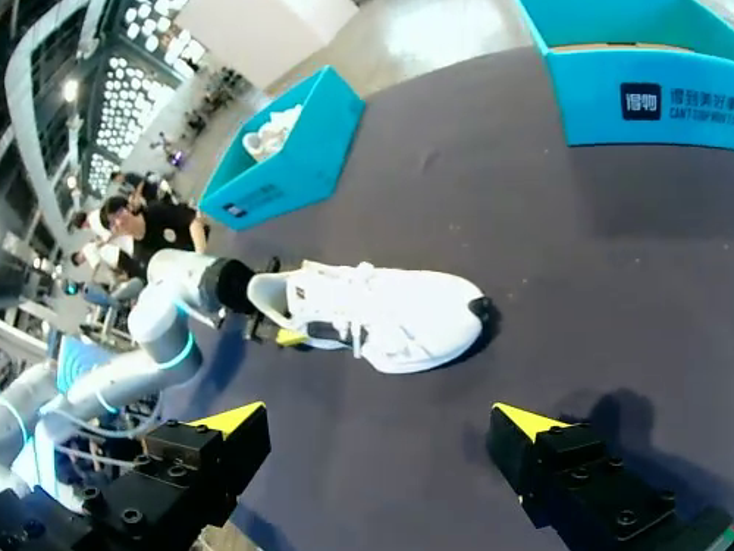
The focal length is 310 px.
Q: I'd like to know the distance between the spot at pixel x=439, y=113 and the filled box at x=286, y=157.
1. 11.0 inches
2. 5.9 inches
3. 3.1 inches
4. 20.6 inches
A: 1
Q: Give me the range from the camera to the filled box at x=286, y=157.
1. 76.9 inches
2. 19.2 inches
3. 38.5 inches
A: 2
Q: depth from camera for the shoe at x=375, y=316
1. 11.9 inches
2. 8.3 inches
A: 1
Q: closer to camera: the spot at pixel x=593, y=369 or the spot at pixel x=429, y=38?
1. the spot at pixel x=429, y=38
2. the spot at pixel x=593, y=369
A: 2
